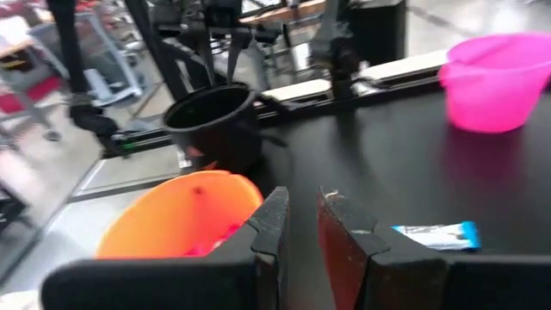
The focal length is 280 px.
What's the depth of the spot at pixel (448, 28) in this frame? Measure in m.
That's 2.99 m.

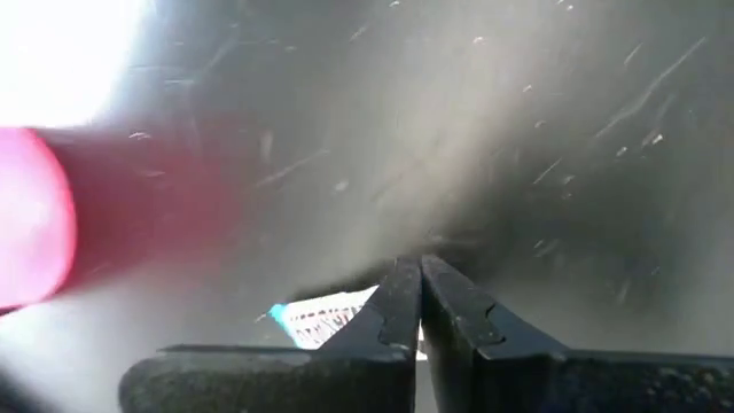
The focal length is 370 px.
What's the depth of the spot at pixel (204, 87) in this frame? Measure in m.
That's 0.17 m.

